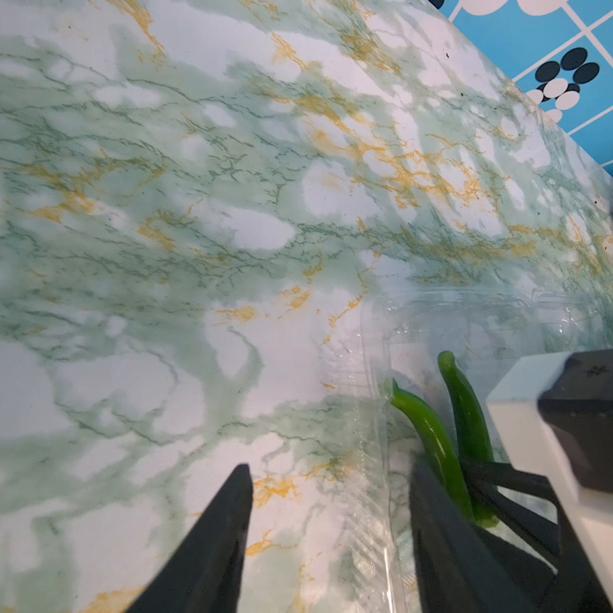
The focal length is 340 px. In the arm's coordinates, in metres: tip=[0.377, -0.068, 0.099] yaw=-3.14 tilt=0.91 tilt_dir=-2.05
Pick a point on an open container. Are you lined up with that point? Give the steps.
Open container: at (482, 323)
Going straight down, the gripper lands at: (232, 448)
Gap right in the image ≈ 0.197 m
Gap up in the image ≈ 0.078 m
Image right, in the arm's axes = (cos(yaw), sin(yaw)) = (cos(-3.14), sin(-3.14)) = (-1.000, -0.002)
Image up, in the arm's axes = (-sin(yaw), cos(yaw)) = (0.002, -1.000)
Move = gap right × image right + gap up × image up = 0.197 × (-1.000, -0.002) + 0.078 × (0.002, -1.000) = (-0.197, -0.078) m
Goal = tip + move = (0.377, -0.068) + (-0.197, -0.078) = (0.180, -0.146) m
Length of the move = √((-0.197)² + (-0.078)²) = 0.212 m
Lined up (within 0.02 m)? 0.212 ≥ 0.02, so no
